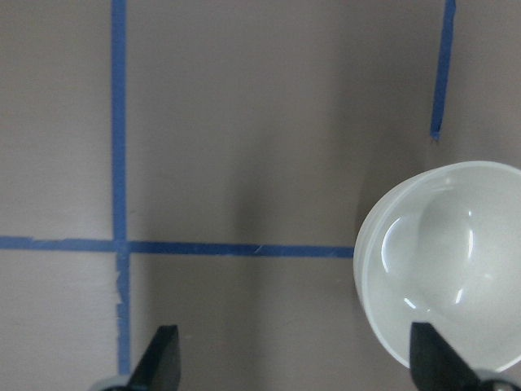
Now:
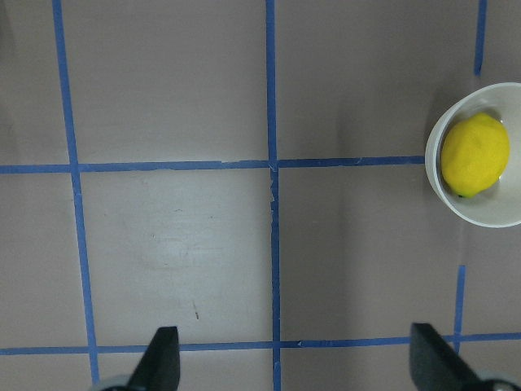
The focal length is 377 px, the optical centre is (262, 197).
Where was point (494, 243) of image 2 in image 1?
hidden
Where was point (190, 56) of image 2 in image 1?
out of view
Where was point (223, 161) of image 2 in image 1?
[35, 239]
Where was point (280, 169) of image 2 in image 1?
[133, 256]
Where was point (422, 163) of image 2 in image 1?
[350, 257]
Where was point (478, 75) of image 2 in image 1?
[436, 137]
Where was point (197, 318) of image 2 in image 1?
out of view
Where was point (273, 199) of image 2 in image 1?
[120, 300]
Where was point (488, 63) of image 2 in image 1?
[451, 120]
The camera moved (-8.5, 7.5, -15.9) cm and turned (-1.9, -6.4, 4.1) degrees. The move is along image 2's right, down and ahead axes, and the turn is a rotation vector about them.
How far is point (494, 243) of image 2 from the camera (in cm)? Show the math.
Same point in image 1: hidden, so can't triangulate
Depth by eye ≈ 48.2 cm
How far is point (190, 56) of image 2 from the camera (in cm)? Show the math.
Same point in image 1: out of view, so can't triangulate
Depth by eye ≈ 43.5 cm
